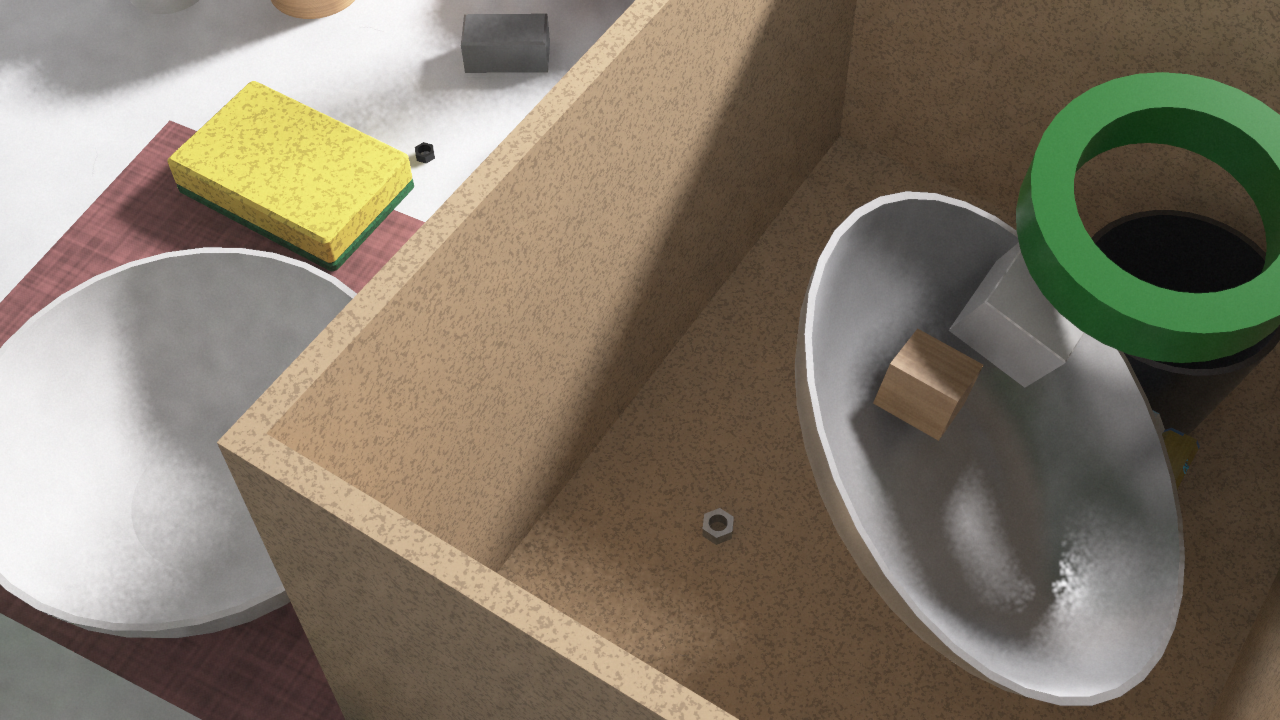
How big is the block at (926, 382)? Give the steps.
Real size: about 3.1 cm
Endpoints: (905, 421), (948, 346)
Apparent size = sqrt((948 - 905)^2 + (421 - 346)^2) = 86 px
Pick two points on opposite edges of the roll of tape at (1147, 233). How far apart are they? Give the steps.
Real size: about 10.8 cm
Endpoints: (1147, 73), (1147, 358)
Apparent size = 358 - 73 = 285 px
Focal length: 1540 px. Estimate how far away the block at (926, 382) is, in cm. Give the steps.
Depth = focal length * real size / apparent size = 1540 * 3.1 / 86 = 55.5 cm
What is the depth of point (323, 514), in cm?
43.8
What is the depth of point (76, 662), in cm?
64.7
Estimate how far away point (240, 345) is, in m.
0.710
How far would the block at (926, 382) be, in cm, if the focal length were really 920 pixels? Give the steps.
Depth = focal length * real size / apparent size = 920 * 3.1 / 86 = 33.2 cm
